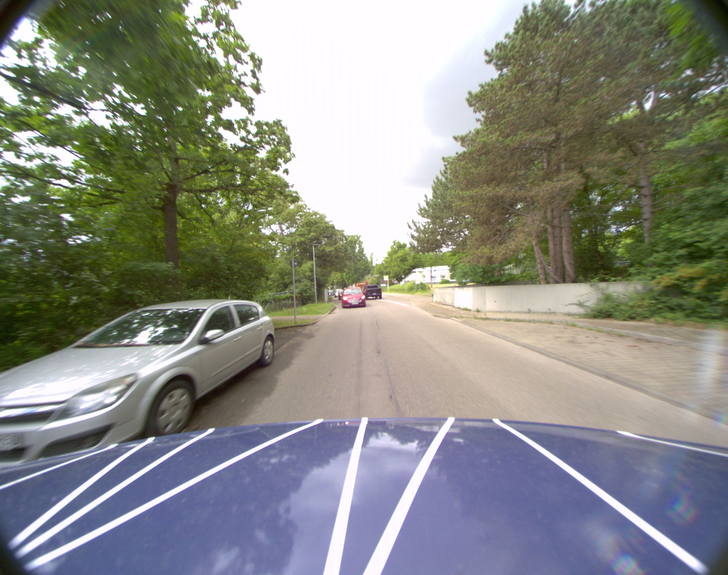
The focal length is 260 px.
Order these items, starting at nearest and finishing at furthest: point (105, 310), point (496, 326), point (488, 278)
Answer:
point (105, 310), point (496, 326), point (488, 278)

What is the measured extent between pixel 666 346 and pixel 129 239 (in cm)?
1290

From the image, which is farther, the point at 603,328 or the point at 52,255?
the point at 603,328

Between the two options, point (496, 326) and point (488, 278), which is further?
point (488, 278)

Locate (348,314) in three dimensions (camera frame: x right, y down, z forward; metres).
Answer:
(-1.09, 1.51, 16.44)

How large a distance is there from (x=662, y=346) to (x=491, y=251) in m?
5.44

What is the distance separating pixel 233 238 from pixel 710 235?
14.0 metres

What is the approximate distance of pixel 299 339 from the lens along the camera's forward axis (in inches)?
342

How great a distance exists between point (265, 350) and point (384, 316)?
9.42 meters

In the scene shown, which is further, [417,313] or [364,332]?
[417,313]

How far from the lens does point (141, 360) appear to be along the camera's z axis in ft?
9.78

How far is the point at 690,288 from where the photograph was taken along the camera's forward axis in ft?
21.9

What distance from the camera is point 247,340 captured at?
454 cm

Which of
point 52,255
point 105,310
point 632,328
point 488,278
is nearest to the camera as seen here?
point 52,255

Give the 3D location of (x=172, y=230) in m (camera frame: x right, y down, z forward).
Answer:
(-5.90, -1.83, 7.80)

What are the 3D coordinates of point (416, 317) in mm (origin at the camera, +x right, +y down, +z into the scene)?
(2567, 1384, 12899)

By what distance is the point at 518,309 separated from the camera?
33.9 feet

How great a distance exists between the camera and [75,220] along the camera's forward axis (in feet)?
16.8

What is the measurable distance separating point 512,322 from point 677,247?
15.3 ft

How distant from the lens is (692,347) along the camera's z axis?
16.8ft

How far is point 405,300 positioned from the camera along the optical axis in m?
26.1

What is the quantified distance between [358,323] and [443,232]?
1797cm

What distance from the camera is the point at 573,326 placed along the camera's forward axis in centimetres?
770
